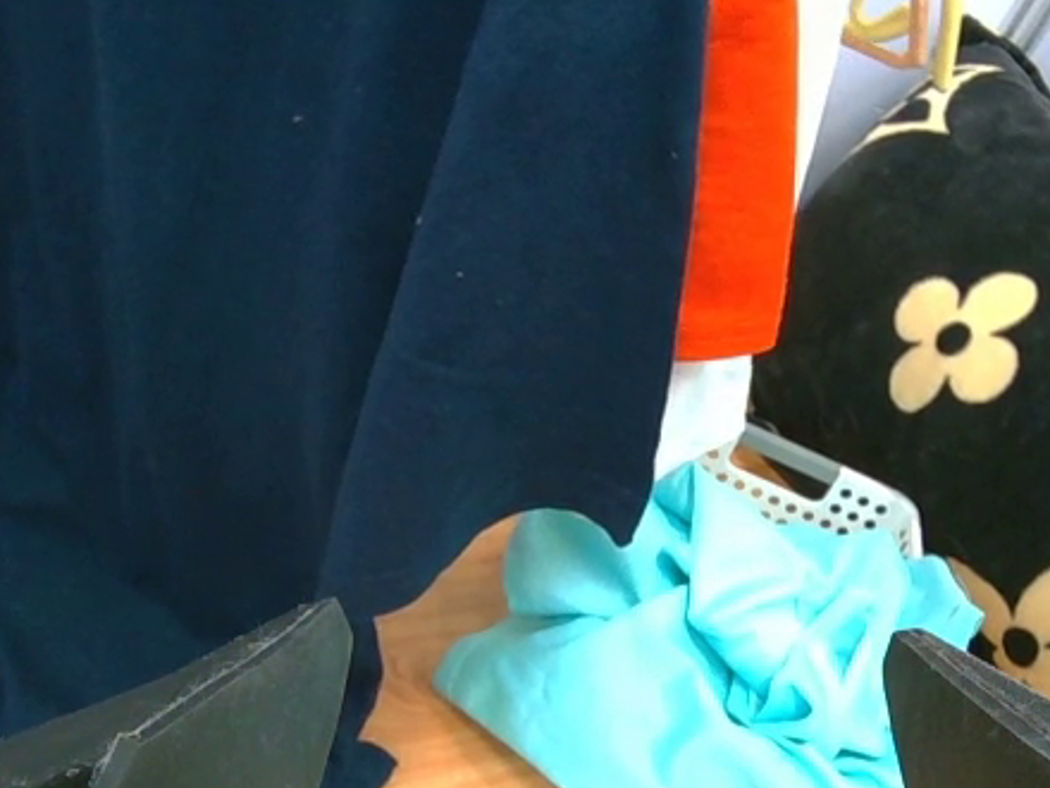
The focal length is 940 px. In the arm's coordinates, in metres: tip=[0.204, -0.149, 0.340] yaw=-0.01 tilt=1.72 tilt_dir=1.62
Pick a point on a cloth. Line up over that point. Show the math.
Cloth: pixel (686, 672)
Spot straight below the gripper: below the image
Error right in the image ~ 0.116 m
Error up in the image ~ 0.206 m
Image right, in the arm's axes = (cos(yaw), sin(yaw)) = (cos(-0.01), sin(-0.01)) = (1.000, -0.010)
Image up, in the arm's axes = (-sin(yaw), cos(yaw)) = (0.010, 1.000)
Move = error right * image right + error up * image up = 0.116 * (1.000, -0.010) + 0.206 * (0.010, 1.000) = (0.118, 0.205) m
Goal = tip + move = (0.204, -0.149) + (0.118, 0.205) = (0.322, 0.056) m
Length of the move = sqrt(0.118**2 + 0.205**2) = 0.237 m
Lined up before the move (within 0.02 m)? 0.237 >= 0.02, so no
